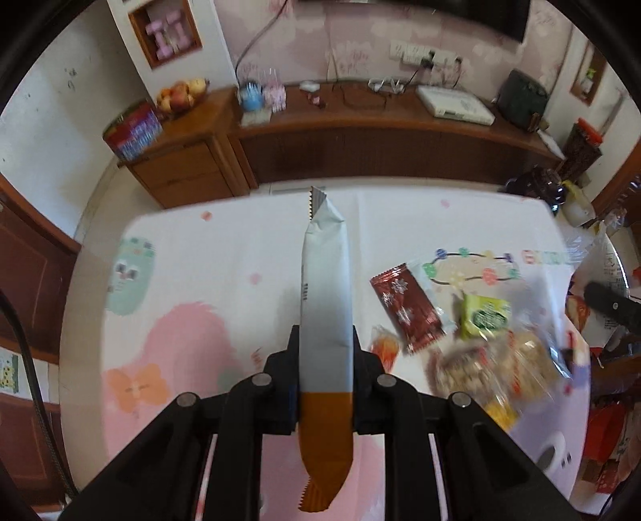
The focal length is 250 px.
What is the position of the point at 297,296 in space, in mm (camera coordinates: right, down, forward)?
(-21, 24, 232)

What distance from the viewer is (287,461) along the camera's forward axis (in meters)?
0.172

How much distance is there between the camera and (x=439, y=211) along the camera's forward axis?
0.257 meters

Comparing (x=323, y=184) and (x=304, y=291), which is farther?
(x=323, y=184)

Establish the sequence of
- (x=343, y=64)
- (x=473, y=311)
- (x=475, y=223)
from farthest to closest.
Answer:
(x=343, y=64)
(x=475, y=223)
(x=473, y=311)

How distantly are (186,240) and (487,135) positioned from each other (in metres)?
1.174

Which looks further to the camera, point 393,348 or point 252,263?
point 252,263

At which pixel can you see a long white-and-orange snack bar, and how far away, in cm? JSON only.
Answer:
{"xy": [325, 305], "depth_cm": 9.0}

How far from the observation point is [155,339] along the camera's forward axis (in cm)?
22.6

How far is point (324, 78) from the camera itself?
3.104 feet

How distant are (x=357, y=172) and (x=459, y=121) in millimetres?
545

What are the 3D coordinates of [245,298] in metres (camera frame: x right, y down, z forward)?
(-0.072, 0.027, 0.236)

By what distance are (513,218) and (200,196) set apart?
113.4cm

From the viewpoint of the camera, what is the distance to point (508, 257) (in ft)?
0.748

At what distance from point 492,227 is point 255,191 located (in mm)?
1108

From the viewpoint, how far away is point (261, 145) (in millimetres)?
919

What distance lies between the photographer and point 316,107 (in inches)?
33.35

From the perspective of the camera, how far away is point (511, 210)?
252 millimetres
